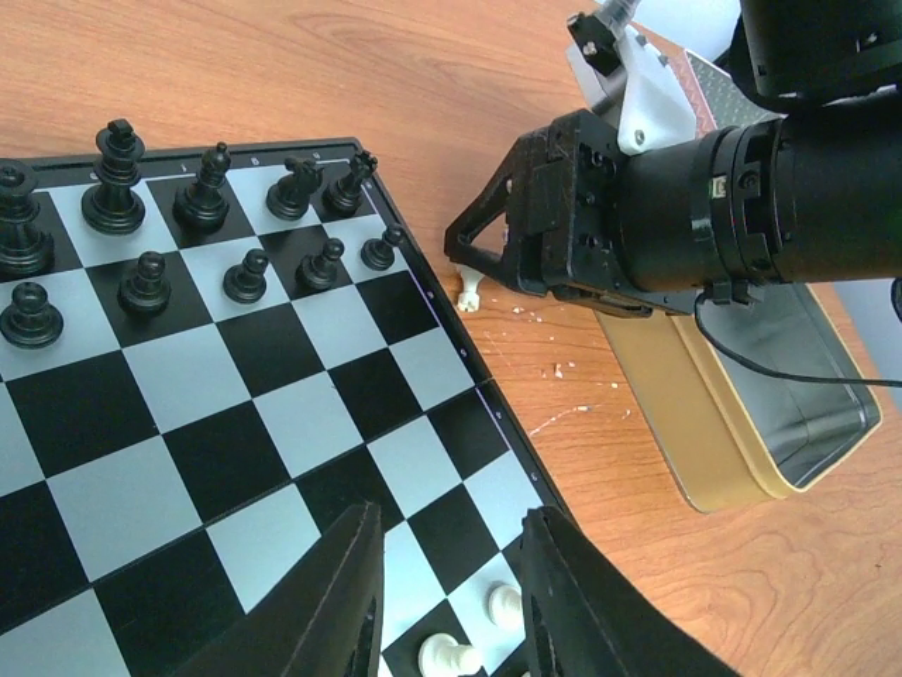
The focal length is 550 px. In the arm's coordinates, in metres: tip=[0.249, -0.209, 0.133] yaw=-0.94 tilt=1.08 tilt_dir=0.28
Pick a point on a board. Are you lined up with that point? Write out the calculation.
Board: pixel (212, 423)
Spot straight below the gripper: (274, 597)
Gap right in the picture ≈ -0.029 m
Gap up in the picture ≈ 0.051 m
Picture right, in the arm's axes = (cos(yaw), sin(yaw)) = (cos(-0.94), sin(-0.94)) = (0.590, -0.808)
Picture up, in the arm's axes = (-sin(yaw), cos(yaw)) = (0.808, 0.590)
Move = gap right · picture right + gap up · picture up = -0.029 · (0.590, -0.808) + 0.051 · (0.808, 0.590) = (0.024, 0.054) m
Target = tip + move = (0.249, -0.209) + (0.024, 0.054) = (0.273, -0.155) m
Distance to move = √(0.024² + 0.054²) = 0.059 m
Lined up (within 0.02 m)? 0.059 ≥ 0.02, so no
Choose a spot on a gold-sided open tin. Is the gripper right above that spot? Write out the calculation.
Gold-sided open tin: pixel (747, 423)
Spot straight below the gripper: (274, 597)
Gap right in the picture ≈ 0.222 m
Gap up in the picture ≈ 0.092 m
Picture right, in the arm's axes = (cos(yaw), sin(yaw)) = (cos(-0.94), sin(-0.94)) = (0.590, -0.808)
Picture up, in the arm's axes = (-sin(yaw), cos(yaw)) = (0.808, 0.590)
Move = gap right · picture right + gap up · picture up = 0.222 · (0.590, -0.808) + 0.092 · (0.808, 0.590) = (0.205, -0.125) m
Target = tip + move = (0.249, -0.209) + (0.205, -0.125) = (0.454, -0.334) m
Distance to move = √(0.205² + (-0.125)²) = 0.240 m
Lined up (within 0.02 m)? 0.240 ≥ 0.02, so no
